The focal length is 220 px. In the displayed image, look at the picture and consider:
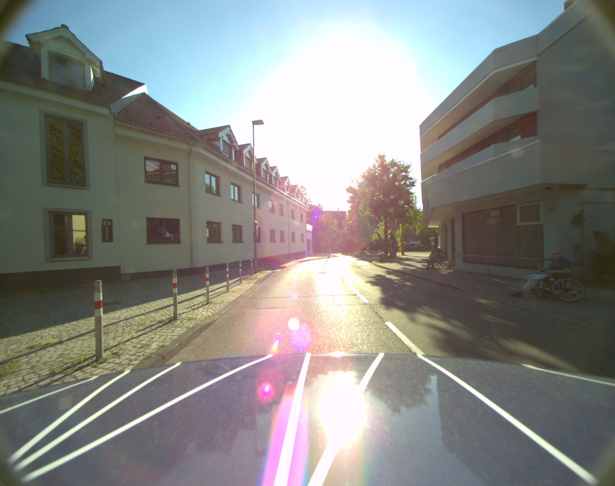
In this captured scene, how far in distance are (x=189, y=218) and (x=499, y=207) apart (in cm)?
1429

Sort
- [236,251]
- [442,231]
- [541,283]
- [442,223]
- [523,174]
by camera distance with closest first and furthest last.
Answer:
[541,283] < [523,174] < [236,251] < [442,223] < [442,231]

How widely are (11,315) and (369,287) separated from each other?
10.4m

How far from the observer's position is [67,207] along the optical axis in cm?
848

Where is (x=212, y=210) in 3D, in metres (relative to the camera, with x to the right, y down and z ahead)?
(-5.59, -2.00, 12.55)

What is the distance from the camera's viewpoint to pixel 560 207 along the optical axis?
7.27 metres

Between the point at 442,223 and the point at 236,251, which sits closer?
the point at 236,251

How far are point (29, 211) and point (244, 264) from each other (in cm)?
1005

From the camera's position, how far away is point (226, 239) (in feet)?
45.3

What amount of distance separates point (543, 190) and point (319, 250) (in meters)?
31.6

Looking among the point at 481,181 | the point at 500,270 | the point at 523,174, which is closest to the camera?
the point at 523,174

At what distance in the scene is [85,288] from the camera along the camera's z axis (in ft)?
28.7

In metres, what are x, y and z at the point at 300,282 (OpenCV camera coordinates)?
(-0.35, 1.65, 9.46)

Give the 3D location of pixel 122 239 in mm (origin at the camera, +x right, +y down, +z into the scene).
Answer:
(-8181, -245, 9460)

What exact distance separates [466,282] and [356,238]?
110ft

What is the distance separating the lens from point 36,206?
798cm

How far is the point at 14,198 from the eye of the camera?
7.67 meters

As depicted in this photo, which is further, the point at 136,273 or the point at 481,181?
the point at 136,273

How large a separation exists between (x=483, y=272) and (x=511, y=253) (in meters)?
1.44

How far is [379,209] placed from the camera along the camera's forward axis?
19.1 m

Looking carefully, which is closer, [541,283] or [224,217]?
[541,283]

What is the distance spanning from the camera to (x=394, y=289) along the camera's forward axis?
822 centimetres

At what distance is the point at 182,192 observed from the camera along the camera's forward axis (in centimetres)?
1092
